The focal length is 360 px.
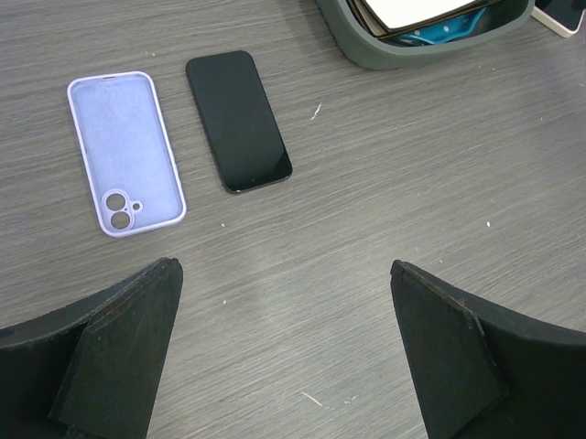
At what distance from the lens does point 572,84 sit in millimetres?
488

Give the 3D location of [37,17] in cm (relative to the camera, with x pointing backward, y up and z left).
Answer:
(-33.7, 19.3, 24.3)

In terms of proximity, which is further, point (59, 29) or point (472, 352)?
point (59, 29)

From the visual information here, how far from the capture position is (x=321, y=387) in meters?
0.34

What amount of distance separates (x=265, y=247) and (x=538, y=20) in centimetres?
49.4

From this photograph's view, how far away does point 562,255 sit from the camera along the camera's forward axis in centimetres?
43.8

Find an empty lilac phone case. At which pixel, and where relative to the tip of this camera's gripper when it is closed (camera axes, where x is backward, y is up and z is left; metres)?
[124, 150], offset (-0.185, 0.085, 0.155)

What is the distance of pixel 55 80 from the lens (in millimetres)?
332

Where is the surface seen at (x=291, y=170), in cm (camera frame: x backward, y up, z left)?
(-36.5, 5.2, 0.2)

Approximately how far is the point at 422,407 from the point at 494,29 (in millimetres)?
450

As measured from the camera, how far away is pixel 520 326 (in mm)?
77

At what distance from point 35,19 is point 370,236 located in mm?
388

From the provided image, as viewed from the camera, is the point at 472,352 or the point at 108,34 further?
the point at 108,34

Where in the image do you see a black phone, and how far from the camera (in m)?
[238, 120], 0.361 m

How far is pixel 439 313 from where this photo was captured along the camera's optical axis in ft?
0.33

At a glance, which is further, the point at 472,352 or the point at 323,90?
the point at 323,90

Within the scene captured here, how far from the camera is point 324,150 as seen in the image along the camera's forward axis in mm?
385

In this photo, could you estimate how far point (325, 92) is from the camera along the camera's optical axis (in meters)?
0.40

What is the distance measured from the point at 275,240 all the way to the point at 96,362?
27.6 cm
